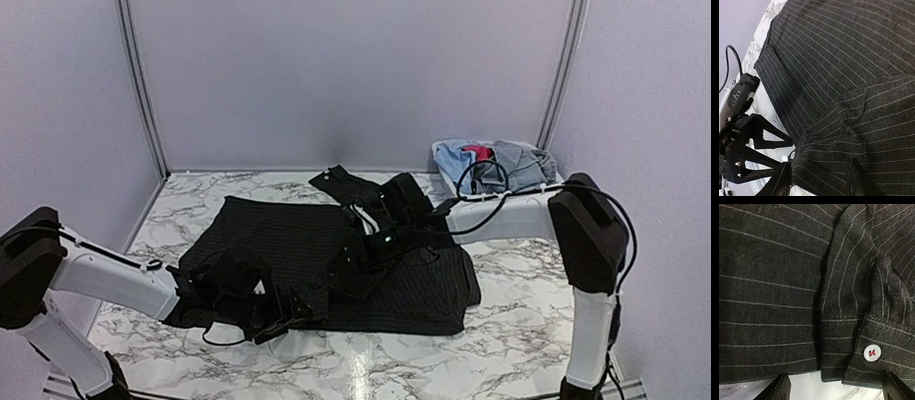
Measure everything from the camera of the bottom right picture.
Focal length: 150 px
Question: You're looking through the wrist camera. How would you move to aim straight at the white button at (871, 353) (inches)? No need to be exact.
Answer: I'd say 1 inch to the right and 1 inch up.

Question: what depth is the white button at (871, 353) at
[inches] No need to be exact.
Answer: 4 inches or so.

